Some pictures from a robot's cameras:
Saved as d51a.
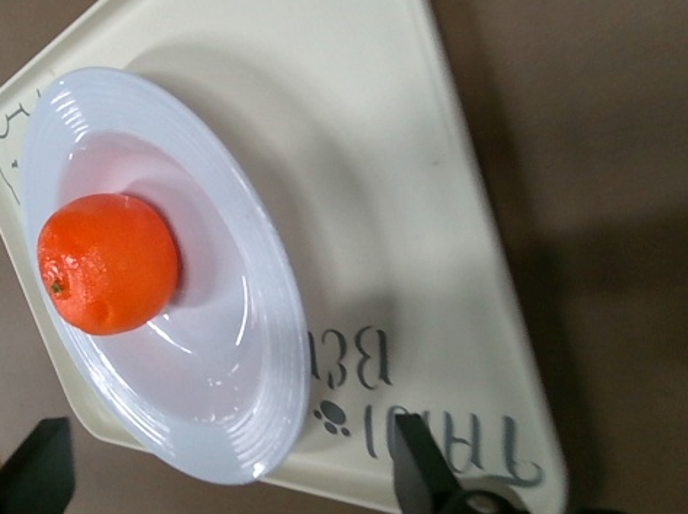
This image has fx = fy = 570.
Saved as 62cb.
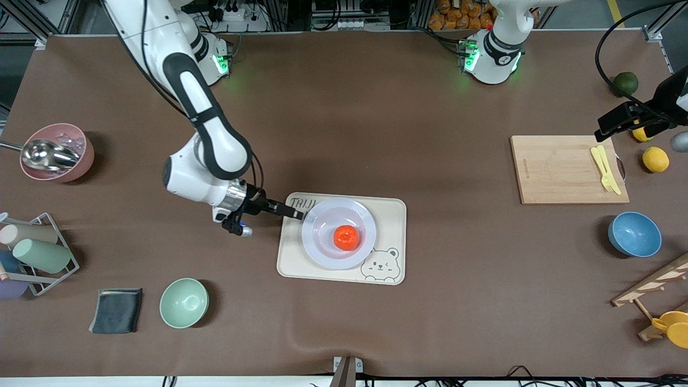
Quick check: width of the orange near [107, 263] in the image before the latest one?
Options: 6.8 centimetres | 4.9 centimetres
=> 6.8 centimetres
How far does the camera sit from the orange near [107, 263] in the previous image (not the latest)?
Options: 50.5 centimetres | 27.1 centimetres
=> 27.1 centimetres
